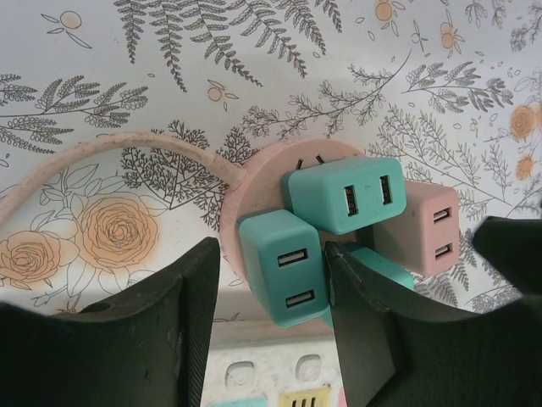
If the camera were pointing due south, would the teal plug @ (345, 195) be west or east of the round pink socket?
West.
If someone meant to list the teal plug and the round pink socket from right to left but mistakenly went left to right, which would they name first, the teal plug or the round pink socket?
The round pink socket.
